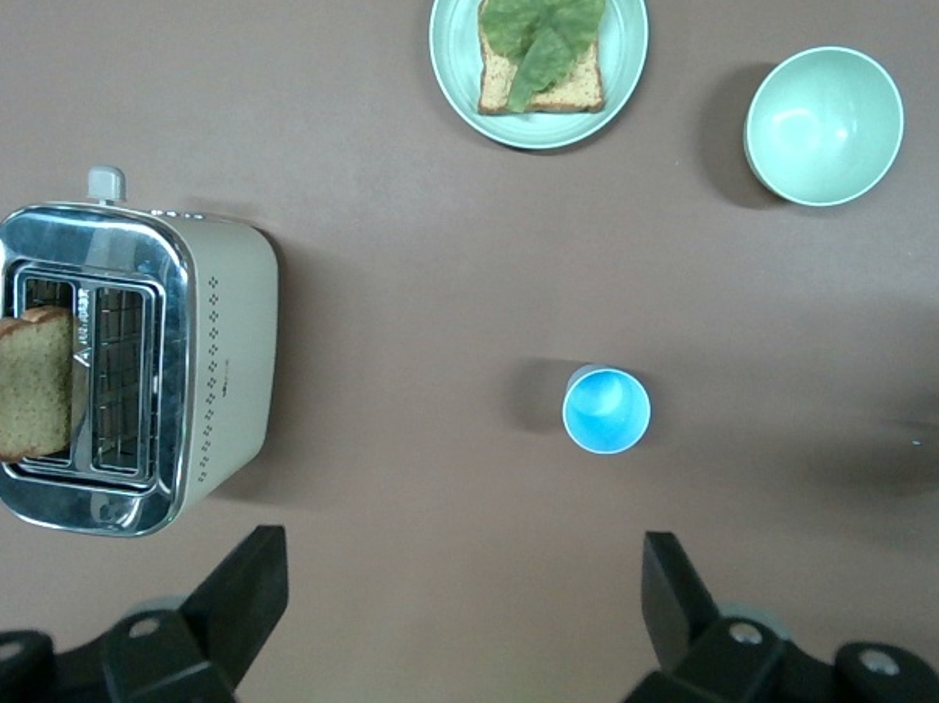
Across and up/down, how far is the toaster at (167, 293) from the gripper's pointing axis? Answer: left by 23.3 cm, up by 6.9 cm
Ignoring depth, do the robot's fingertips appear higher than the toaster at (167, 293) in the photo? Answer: no
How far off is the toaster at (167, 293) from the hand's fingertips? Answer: 36.8 cm
